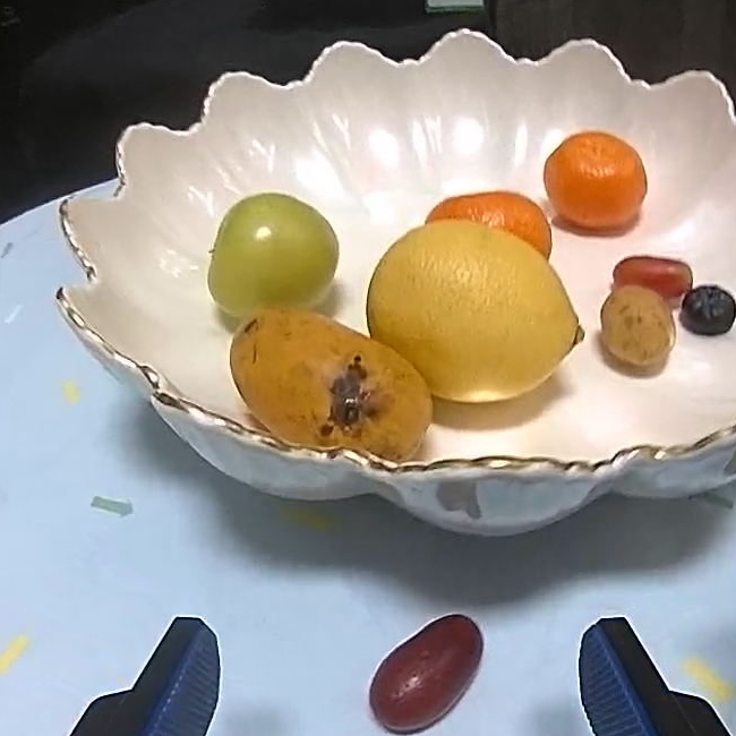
[request] If you average the pixel positions of the green fruit seen at 277,245 and the dark red fruit seen at 421,679, is the result to the left or right of the green fruit seen at 277,245?
[reply] right
[request] Would the dark red fruit seen at 421,679 have to move rightward in the image to sit directly above or below the green fruit seen at 277,245?
[reply] no
[request] Subtracting the camera distance of the green fruit seen at 277,245 from that of the dark red fruit seen at 421,679, is the result positive or negative?
[reply] negative
[request] Would a student be correct in claiming the camera is closer to the green fruit seen at 277,245 than to the dark red fruit seen at 421,679?
[reply] no
